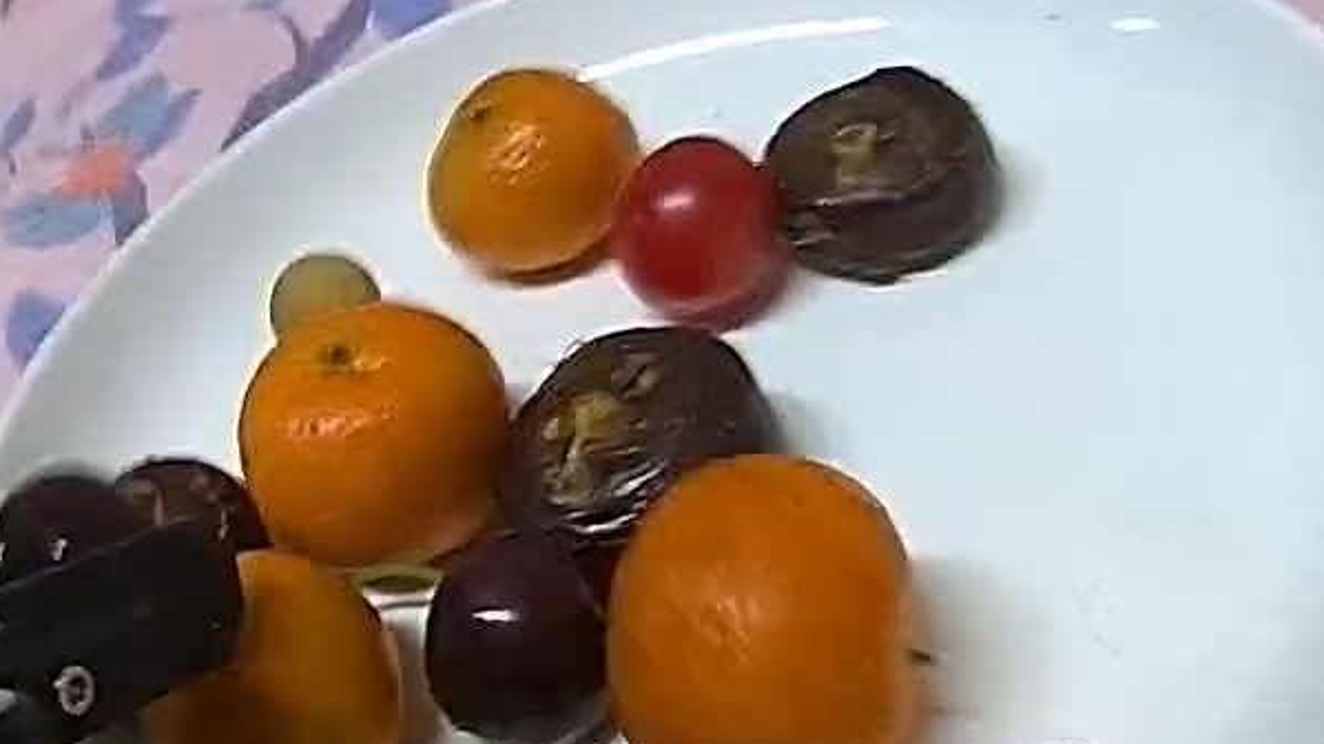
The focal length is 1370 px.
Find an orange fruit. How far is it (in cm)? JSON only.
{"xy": [764, 674], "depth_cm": 15.2}
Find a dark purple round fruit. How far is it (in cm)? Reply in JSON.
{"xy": [65, 514], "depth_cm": 18.2}
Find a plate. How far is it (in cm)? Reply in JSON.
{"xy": [1183, 443], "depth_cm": 19.9}
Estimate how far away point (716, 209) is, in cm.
22.9
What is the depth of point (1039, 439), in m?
0.21
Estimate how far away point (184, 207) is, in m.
0.28
